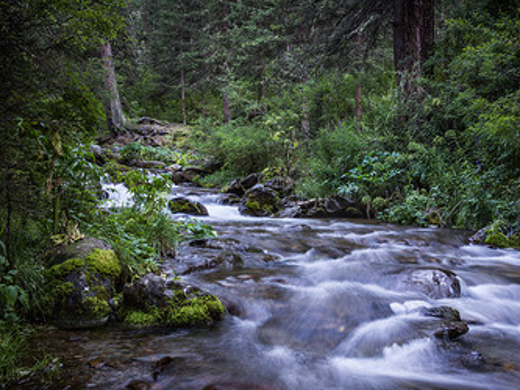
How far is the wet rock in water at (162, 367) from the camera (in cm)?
268.8
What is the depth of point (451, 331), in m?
3.359
